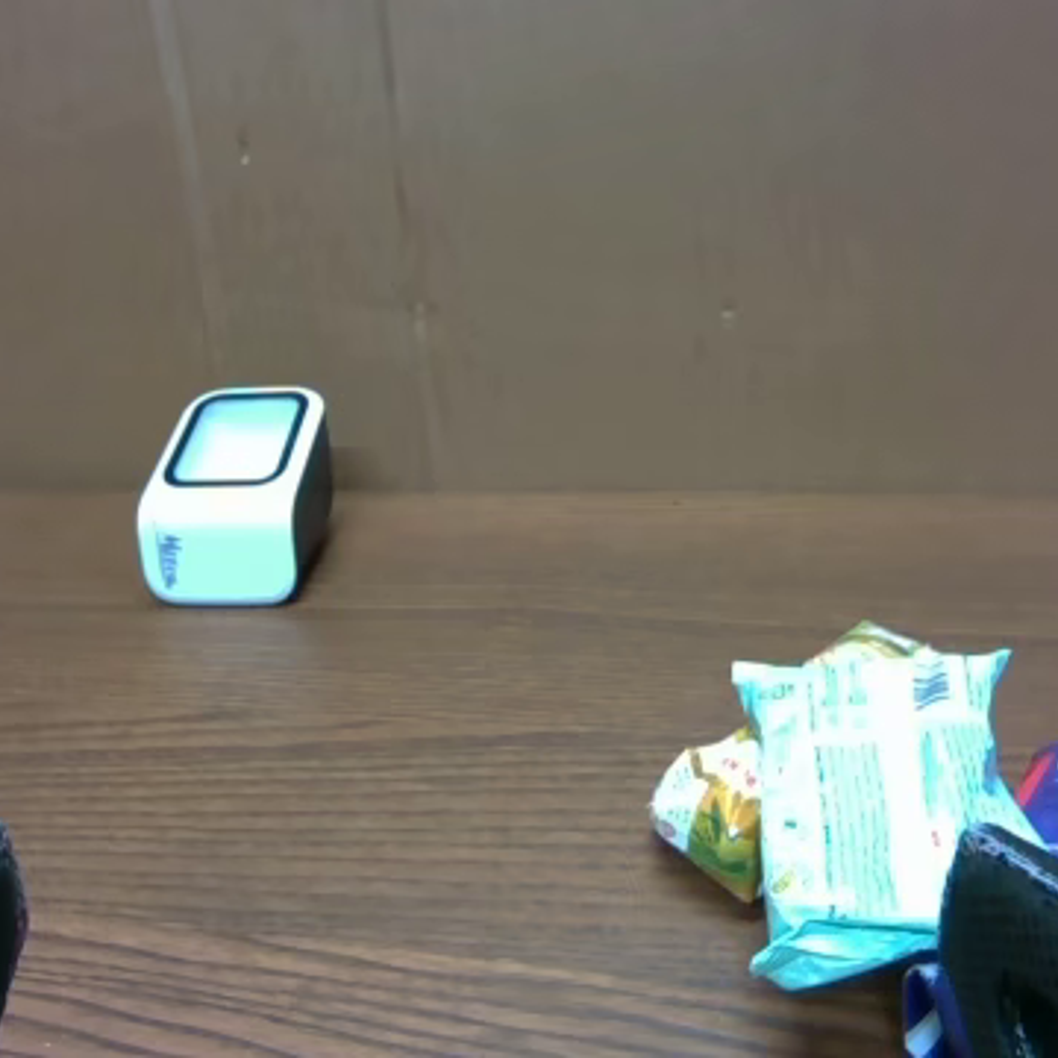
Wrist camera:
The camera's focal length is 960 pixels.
Depth from the camera, the white barcode scanner seen at (239, 489) as reference: is the teal packet seen at (880, 780) closer or farther?
=> closer
To put the teal packet seen at (880, 780) at the white barcode scanner seen at (239, 489), which way in the frame must it move? Answer with up or down.
=> up
Does the white barcode scanner seen at (239, 489) have a width below 60mm? (yes/no)
=> no
Which way, right or left, should the teal packet seen at (880, 780) be shifted to be centred horizontally in the image?
=> left
Reply with right or left: which side of the teal packet seen at (880, 780) is the white barcode scanner seen at (239, 489) on in the image?
=> left
